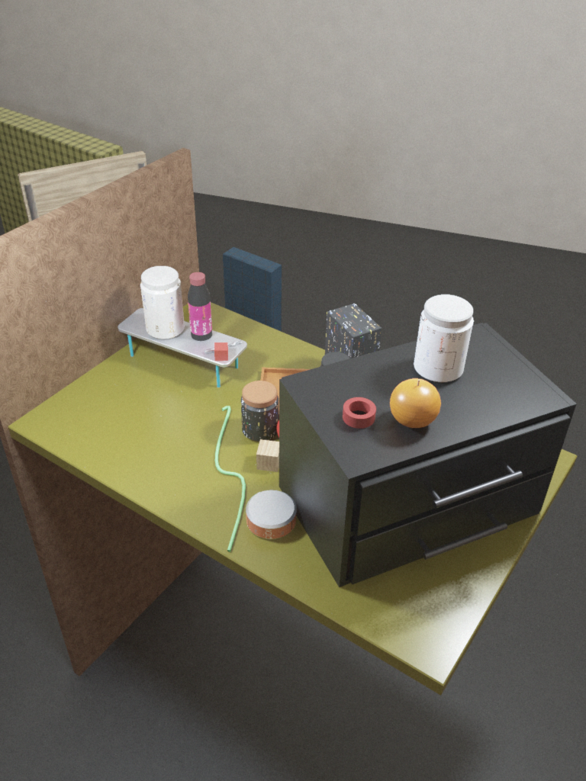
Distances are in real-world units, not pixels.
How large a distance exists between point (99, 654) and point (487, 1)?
2980 mm

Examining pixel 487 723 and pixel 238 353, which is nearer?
pixel 238 353

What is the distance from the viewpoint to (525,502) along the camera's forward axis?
4.173ft

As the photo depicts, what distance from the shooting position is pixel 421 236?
3.94 metres

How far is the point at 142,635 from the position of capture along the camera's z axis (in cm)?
214.6

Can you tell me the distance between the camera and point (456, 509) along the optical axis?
1.19 m

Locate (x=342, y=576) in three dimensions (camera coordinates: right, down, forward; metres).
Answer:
(0.076, 0.288, 1.193)

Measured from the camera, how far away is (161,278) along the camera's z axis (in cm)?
152.1

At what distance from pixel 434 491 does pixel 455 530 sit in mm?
147

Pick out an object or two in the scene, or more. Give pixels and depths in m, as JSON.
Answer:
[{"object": "block", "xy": [221, 351], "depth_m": 1.520}, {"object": "cube", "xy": [268, 456], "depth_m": 1.378}]

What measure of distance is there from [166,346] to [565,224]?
2.81 metres

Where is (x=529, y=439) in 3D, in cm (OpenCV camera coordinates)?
(35.8, 7.4, 116.3)

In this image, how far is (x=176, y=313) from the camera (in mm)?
1559

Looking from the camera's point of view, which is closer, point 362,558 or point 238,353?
point 362,558

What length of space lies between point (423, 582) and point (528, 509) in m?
0.23

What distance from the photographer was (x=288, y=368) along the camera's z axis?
1.61 meters

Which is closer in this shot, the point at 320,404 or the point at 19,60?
the point at 320,404

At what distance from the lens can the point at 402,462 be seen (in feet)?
3.55
